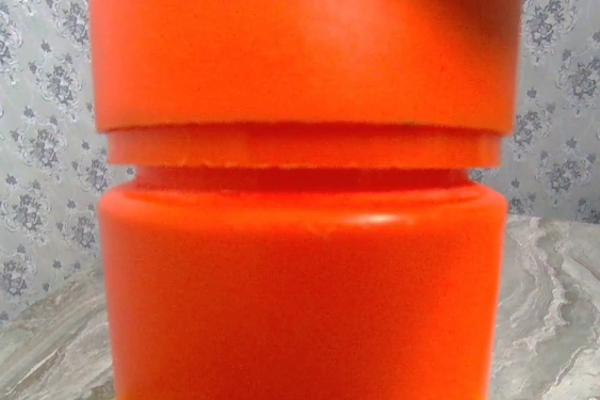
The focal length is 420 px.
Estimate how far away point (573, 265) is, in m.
0.473
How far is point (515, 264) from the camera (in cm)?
48.8
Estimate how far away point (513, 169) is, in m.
0.610
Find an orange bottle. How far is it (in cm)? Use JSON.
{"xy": [302, 239], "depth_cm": 4.2}
